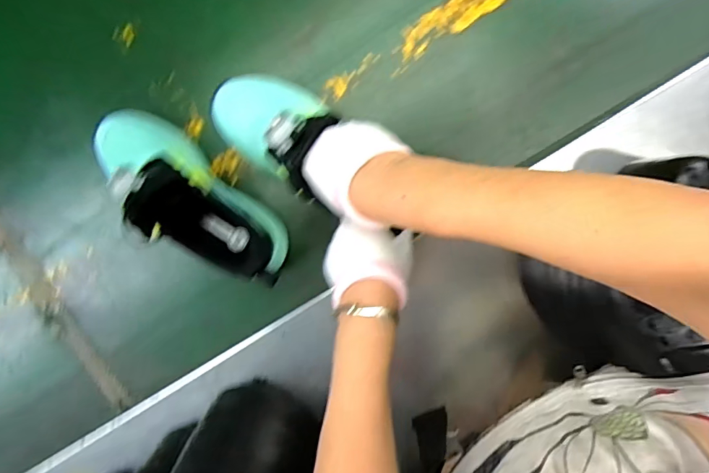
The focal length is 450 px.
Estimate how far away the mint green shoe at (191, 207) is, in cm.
44.8
